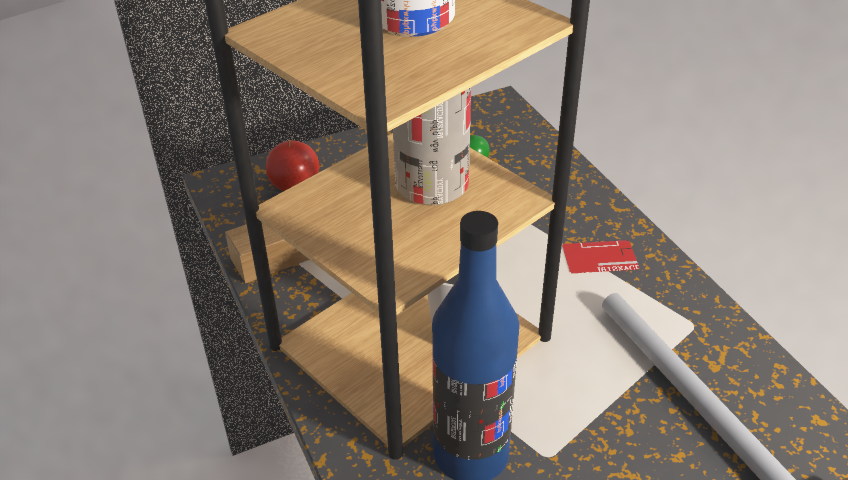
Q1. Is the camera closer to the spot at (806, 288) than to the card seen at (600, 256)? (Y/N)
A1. N

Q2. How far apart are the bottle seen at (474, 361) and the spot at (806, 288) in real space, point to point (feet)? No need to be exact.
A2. approximately 6 feet

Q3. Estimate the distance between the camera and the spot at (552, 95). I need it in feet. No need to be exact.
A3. approximately 10 feet

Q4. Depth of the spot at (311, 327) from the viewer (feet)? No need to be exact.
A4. approximately 3 feet

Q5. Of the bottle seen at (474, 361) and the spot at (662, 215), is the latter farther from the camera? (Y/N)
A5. Y

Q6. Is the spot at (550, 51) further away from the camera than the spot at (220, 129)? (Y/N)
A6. Y

